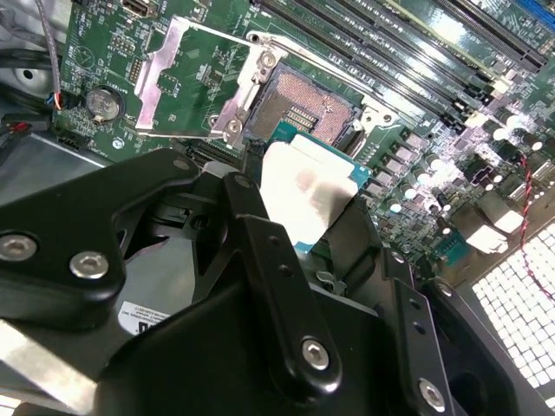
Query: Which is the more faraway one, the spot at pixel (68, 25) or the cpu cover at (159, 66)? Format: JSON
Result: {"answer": "spot at pixel (68, 25)"}
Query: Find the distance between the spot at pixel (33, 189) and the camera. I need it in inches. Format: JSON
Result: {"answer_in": 7.6}
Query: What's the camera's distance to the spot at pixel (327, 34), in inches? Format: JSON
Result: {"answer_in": 7.4}
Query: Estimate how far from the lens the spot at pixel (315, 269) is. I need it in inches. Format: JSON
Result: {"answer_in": 10.8}
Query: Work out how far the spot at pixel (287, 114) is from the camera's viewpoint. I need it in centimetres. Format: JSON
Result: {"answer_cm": 21.5}
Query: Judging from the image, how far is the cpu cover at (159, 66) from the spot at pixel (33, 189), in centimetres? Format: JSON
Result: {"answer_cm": 10.8}
